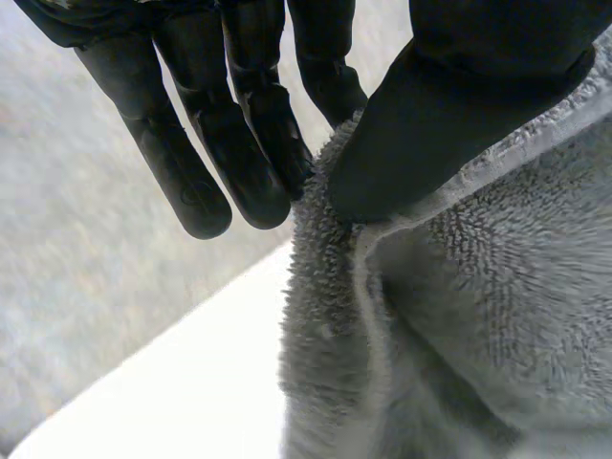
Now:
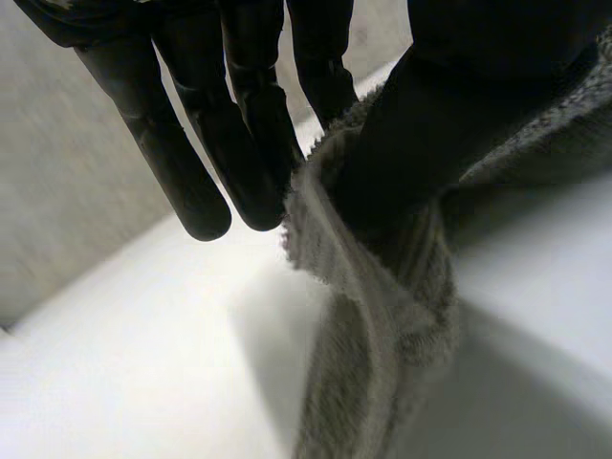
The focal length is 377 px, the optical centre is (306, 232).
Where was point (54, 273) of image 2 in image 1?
[57, 391]
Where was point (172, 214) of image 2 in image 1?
[177, 328]
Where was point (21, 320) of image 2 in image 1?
[20, 442]
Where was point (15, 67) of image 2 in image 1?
[37, 203]
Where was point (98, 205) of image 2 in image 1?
[105, 323]
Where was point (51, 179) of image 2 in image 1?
[61, 302]
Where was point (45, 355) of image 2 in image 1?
out of view
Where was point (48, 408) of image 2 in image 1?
out of view
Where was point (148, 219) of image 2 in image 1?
[153, 333]
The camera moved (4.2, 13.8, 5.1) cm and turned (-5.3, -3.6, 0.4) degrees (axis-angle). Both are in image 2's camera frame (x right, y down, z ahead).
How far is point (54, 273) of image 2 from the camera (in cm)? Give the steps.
In image 1: (57, 391)
Lens distortion: small
With the camera's turn undone = (57, 391) rotated by (5.3, 3.6, -0.4) degrees = (98, 348)
Parallax in y = 348 - 273 = 75 px
Pixels from centre = 348 - 232 = 116 px
Depth = (focal length · move down - pixels from centre · move ahead) / parallax = (377 · 13.8 - 116 · 5.1) / 75 = (5202.6 - 591.6) / 75 = 4611 / 75 = 61.5 cm
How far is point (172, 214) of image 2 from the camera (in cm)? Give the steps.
In image 1: (177, 328)
Lens distortion: small
With the camera's turn undone = (177, 328) rotated by (5.3, 3.6, -0.4) degrees = (206, 291)
Parallax in y = 291 - 214 = 77 px
Pixels from centre = 291 - 232 = 59 px
Depth = (focal length · move down - pixels from centre · move ahead) / parallax = (377 · 13.8 - 59 · 5.1) / 77 = (5202.6 - 300.9) / 77 = 4901.7 / 77 = 63.7 cm
